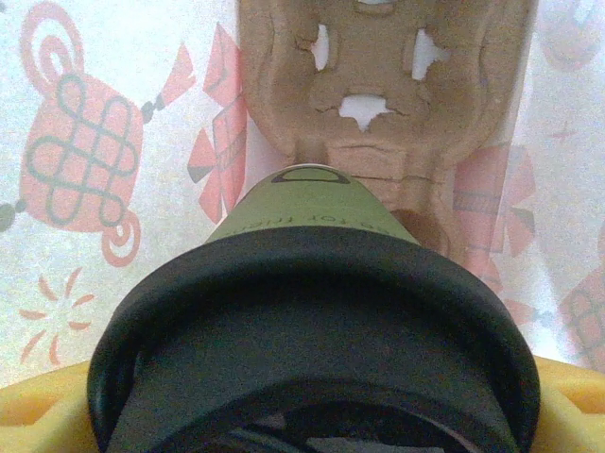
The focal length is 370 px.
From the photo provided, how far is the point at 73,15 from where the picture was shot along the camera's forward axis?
18.1 cm

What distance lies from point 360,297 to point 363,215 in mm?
28

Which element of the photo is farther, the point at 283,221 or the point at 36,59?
the point at 36,59

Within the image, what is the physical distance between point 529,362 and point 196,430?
5.5 centimetres

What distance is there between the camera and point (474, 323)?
0.197 ft

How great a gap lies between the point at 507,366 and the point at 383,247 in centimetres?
3.1

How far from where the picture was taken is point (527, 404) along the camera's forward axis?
6.3 cm

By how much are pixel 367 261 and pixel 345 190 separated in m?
0.054

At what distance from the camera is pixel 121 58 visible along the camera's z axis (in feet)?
0.607

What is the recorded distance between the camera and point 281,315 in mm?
54

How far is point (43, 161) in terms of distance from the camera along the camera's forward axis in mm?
196

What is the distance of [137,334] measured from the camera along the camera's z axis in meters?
0.062

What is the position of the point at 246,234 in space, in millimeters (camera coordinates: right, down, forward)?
(-10, 1, 61)

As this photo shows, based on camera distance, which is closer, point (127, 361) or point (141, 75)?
point (127, 361)

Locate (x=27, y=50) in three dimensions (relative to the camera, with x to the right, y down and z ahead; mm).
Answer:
(-141, -90, 186)

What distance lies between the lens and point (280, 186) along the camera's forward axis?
110 mm

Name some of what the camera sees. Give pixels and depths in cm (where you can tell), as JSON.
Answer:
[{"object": "black lid", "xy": [312, 312], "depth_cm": 5.4}, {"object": "brown cardboard cup carrier", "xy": [378, 85]}, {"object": "takeout coffee", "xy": [307, 212], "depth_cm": 7.7}]

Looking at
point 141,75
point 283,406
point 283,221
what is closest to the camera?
point 283,406
